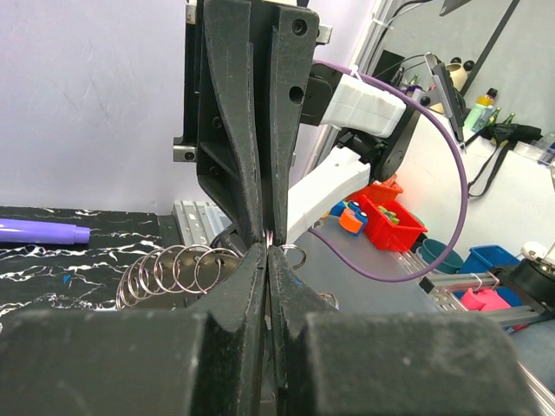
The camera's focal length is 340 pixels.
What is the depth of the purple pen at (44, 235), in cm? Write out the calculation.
Actual size ≈ 3.1 cm
Opposite edges: (44, 243), (45, 222)
Apparent size = √((45 − 44)² + (243 − 222)²) = 21 px
Depth = focal length × actual size / apparent size = 340 × 3.1 / 21 = 50.2 cm
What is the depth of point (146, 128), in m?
0.592
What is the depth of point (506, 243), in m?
2.017
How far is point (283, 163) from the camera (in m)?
0.165
